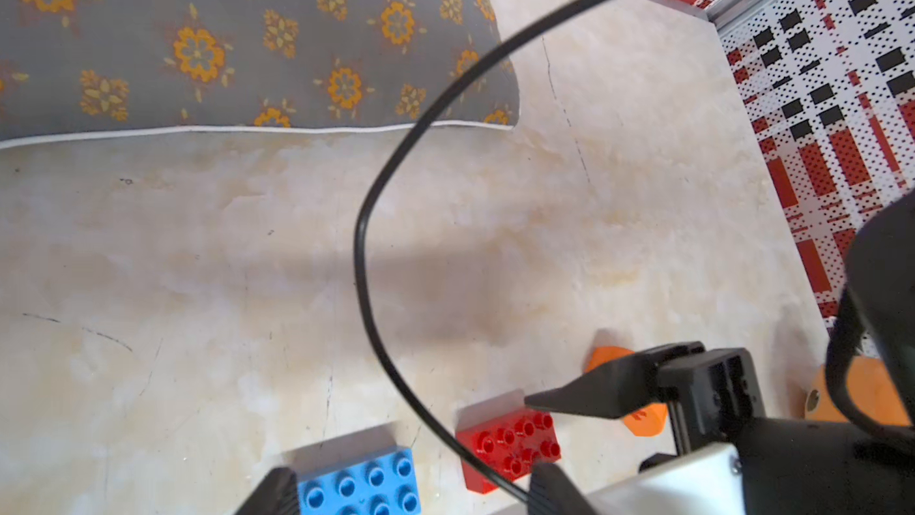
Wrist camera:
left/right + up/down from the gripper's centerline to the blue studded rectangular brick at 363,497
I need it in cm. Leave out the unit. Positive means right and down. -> (-2.5, 12.5)
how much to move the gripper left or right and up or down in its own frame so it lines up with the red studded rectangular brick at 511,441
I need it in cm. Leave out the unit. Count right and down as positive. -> (6.2, 13.9)
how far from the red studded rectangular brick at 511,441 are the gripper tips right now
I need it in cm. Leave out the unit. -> 19.9
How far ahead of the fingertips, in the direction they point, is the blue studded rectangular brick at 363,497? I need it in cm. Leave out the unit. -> 8.3
